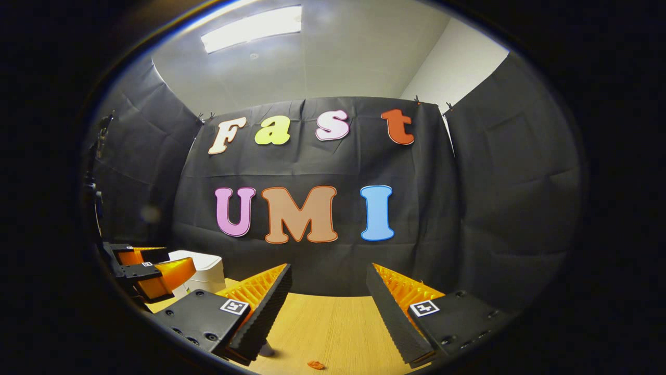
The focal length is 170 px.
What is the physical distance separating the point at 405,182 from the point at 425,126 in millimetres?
414

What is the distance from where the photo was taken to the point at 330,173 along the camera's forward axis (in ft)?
2.552

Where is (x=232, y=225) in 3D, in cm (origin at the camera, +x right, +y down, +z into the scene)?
(-50.7, 12.6, 78.7)

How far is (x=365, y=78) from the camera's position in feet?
4.972

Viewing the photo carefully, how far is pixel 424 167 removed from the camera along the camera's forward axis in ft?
2.402

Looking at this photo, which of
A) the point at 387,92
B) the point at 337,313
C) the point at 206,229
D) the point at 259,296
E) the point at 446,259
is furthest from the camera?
the point at 387,92

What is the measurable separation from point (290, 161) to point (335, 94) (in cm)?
167.7

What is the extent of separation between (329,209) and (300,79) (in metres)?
1.911

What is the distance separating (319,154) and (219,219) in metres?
0.666

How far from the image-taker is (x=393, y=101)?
2.798 feet

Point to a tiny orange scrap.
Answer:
(316, 364)

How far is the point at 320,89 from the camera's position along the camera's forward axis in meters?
1.711

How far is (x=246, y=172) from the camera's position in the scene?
0.832 meters

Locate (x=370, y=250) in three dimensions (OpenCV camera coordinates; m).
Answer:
(0.183, 0.233, 0.727)

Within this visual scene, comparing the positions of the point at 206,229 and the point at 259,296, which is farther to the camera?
the point at 206,229

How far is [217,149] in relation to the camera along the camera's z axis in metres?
0.888

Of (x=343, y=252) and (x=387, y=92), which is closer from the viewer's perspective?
(x=343, y=252)

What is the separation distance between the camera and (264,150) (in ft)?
2.822
